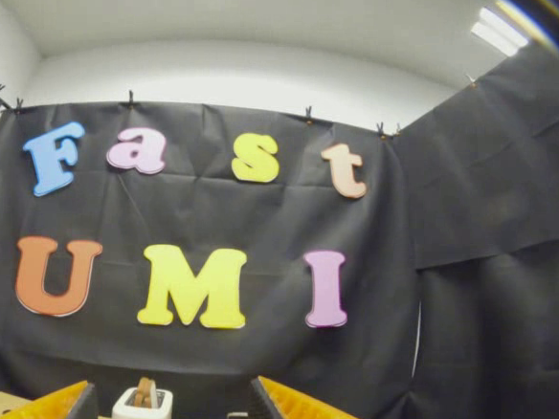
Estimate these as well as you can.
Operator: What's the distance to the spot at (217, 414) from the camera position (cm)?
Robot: Approx. 75.7 centimeters.
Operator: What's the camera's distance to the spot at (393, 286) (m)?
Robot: Approx. 1.123 meters.
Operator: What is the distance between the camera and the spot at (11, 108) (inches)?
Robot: Approx. 45.2 inches.
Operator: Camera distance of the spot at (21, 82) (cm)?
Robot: Approx. 177.5 centimeters.
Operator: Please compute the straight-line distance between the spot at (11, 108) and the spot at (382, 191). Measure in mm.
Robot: Approx. 1880 millimeters.
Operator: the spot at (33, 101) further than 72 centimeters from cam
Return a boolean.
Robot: True
